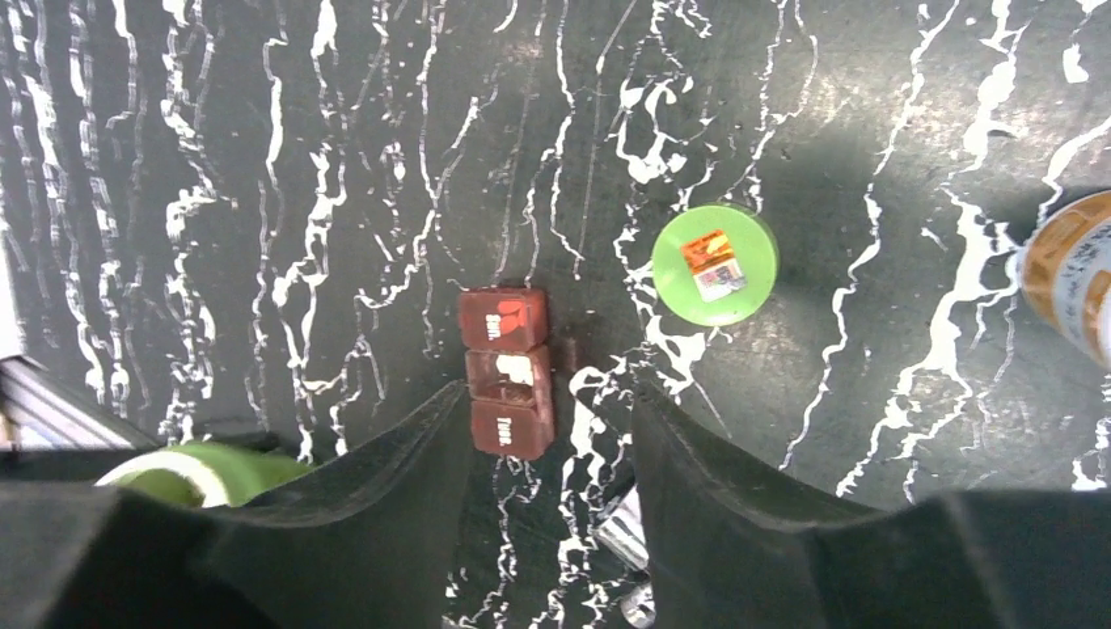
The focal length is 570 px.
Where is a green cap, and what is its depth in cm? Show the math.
Location: (719, 304)
Opposite edges: (653, 265), (777, 265)
Size in pixels = 777 - 653 = 124 px
Real size ~ 4.8 cm
Distance from the camera = focal length * real size / size in pixels = 570 * 4.8 / 124 = 22.1 cm
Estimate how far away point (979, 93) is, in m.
0.190
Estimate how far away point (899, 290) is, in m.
0.216
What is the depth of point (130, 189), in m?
0.409
